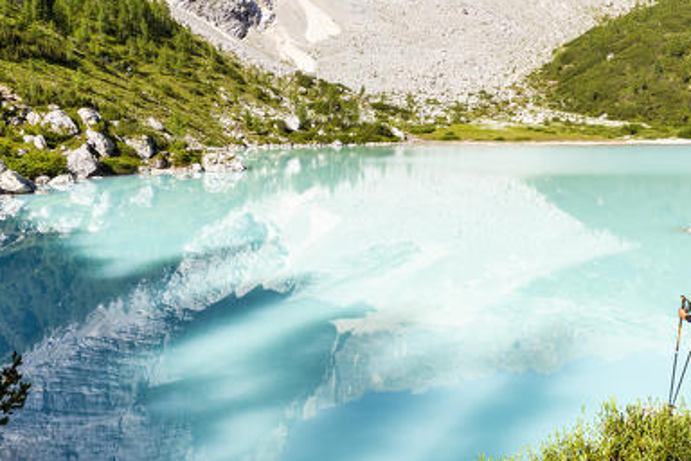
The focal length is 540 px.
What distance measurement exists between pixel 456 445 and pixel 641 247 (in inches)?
802

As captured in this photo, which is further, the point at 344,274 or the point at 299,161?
the point at 299,161

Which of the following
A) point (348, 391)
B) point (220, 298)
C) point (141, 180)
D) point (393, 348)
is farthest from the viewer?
point (141, 180)

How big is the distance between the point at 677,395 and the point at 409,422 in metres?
6.35

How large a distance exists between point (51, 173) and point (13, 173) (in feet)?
23.4

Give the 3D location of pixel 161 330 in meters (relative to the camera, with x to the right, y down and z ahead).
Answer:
(-6.00, 3.33, 17.91)

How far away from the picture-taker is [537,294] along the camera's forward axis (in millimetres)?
20574

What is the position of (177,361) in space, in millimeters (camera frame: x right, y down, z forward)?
(-4756, 3766, 15473)

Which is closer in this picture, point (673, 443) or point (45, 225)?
point (673, 443)

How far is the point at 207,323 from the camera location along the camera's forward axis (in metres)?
18.5

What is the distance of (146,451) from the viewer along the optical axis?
428 inches

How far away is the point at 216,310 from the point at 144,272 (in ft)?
22.3

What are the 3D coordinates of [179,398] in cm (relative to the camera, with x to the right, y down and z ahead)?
(-405, 416, 1323)

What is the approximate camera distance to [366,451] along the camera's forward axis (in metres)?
10.9

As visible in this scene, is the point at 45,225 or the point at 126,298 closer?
the point at 126,298

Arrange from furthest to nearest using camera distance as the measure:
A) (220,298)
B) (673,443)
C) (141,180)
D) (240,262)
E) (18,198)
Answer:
1. (141,180)
2. (18,198)
3. (240,262)
4. (220,298)
5. (673,443)

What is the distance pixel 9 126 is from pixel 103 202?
27198 millimetres

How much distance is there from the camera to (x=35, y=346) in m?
16.5

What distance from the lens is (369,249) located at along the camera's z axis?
28.5m

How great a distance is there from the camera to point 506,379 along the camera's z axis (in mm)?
13971

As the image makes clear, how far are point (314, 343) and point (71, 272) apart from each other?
13923 mm

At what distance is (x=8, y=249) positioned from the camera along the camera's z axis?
28.9 meters

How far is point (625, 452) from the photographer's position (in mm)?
7083
